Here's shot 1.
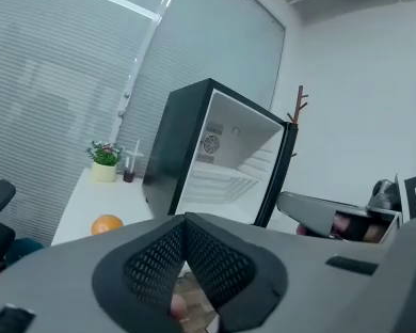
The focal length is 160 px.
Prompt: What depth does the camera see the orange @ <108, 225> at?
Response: 324mm

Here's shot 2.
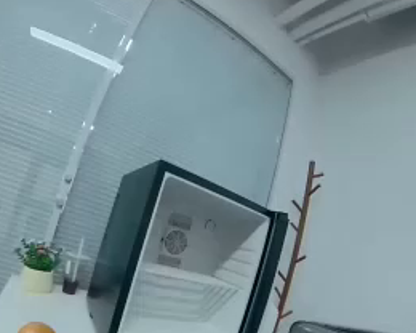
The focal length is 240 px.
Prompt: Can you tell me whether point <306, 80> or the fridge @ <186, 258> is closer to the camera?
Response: The fridge @ <186, 258>

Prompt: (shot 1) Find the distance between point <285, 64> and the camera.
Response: 1221mm

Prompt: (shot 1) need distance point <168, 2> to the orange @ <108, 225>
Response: 1135mm

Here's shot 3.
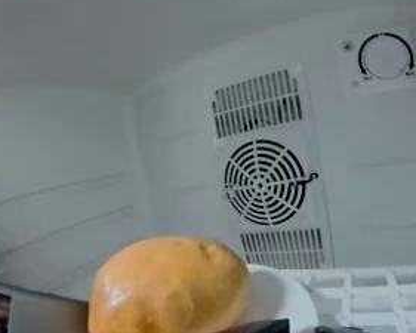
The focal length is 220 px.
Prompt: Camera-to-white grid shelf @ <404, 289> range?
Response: 96mm

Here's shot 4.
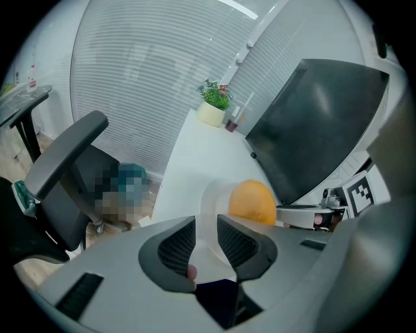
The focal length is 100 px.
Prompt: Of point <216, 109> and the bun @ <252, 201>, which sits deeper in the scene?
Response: Point <216, 109>

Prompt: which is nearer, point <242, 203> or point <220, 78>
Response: Point <242, 203>

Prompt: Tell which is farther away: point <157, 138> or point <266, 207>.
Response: Point <157, 138>

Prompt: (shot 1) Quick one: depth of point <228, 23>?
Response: 861mm

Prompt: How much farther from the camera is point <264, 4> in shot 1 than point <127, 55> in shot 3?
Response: 736mm

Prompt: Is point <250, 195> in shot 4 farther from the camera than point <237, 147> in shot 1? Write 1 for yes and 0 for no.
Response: 0

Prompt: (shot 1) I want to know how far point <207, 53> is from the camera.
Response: 858mm

